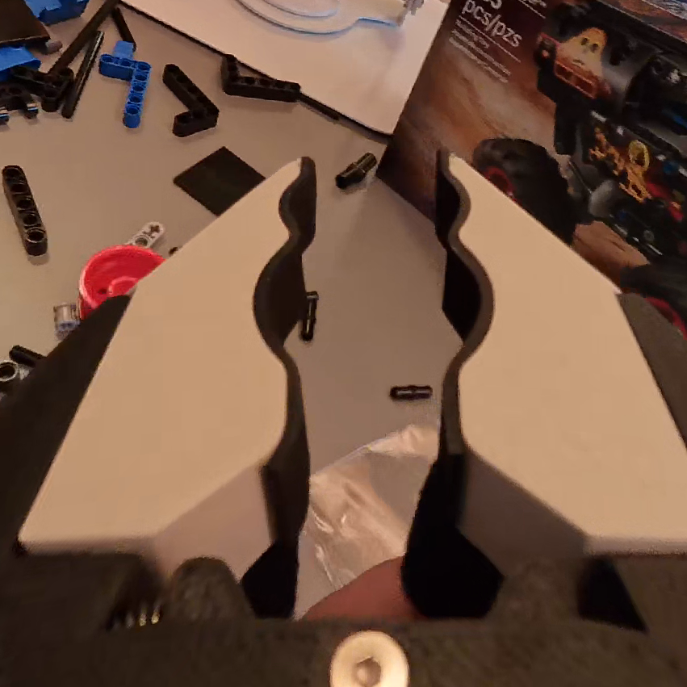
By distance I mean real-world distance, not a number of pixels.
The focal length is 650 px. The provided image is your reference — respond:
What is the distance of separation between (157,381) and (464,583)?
0.506 ft

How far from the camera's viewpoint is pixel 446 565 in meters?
0.21

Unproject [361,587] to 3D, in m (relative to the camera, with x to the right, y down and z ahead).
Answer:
(0.007, 0.069, 0.212)

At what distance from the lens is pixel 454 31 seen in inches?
9.32

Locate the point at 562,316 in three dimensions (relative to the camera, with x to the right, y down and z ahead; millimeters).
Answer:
(30, -5, 89)

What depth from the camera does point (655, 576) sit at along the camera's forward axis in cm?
6.4

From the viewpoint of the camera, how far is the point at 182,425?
0.255 feet

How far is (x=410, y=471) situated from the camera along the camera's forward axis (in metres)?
0.24

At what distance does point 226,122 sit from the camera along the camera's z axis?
0.31 m

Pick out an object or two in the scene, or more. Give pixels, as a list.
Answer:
- red hub (118,273)
- clear plastic bag (365,483)

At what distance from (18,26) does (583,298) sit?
0.976 ft

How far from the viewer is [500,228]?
0.344 feet

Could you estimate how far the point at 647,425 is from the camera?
0.08 m
